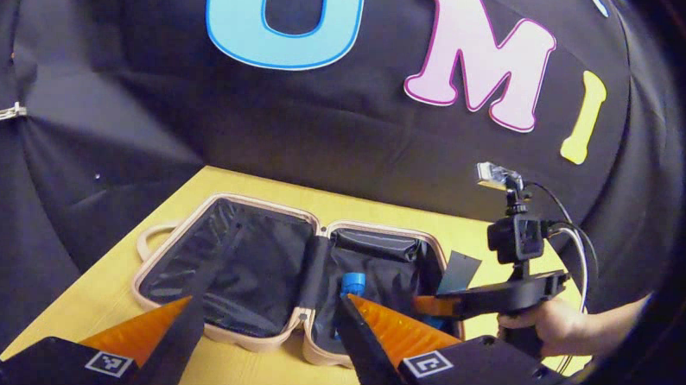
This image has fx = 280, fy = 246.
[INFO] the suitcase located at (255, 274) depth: 40.4 cm
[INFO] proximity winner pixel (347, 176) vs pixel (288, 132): pixel (288, 132)
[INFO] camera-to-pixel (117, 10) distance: 32.9 cm
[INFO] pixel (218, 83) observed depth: 49.9 cm
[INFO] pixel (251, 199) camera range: 54.9 cm
